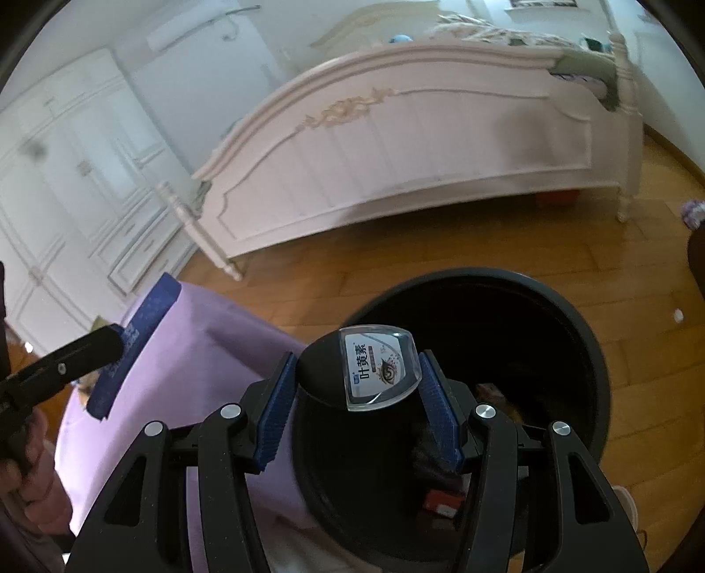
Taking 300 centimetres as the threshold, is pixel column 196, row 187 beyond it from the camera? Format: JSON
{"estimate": false}
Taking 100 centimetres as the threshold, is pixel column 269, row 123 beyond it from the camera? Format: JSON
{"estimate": false}
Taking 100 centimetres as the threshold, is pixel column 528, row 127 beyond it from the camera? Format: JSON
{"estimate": false}
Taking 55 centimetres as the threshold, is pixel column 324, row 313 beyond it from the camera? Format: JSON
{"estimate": true}
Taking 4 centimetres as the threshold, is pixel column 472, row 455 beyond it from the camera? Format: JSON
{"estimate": true}
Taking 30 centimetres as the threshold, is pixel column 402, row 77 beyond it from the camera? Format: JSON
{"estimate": true}
